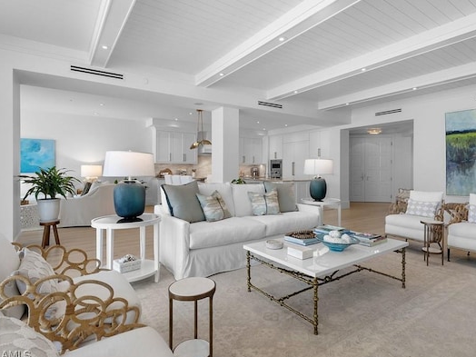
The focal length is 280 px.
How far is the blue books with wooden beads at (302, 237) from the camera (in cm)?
266.8
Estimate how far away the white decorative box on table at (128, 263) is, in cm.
287.7
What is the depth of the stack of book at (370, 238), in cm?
266.8
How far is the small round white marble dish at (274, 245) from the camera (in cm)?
256.1
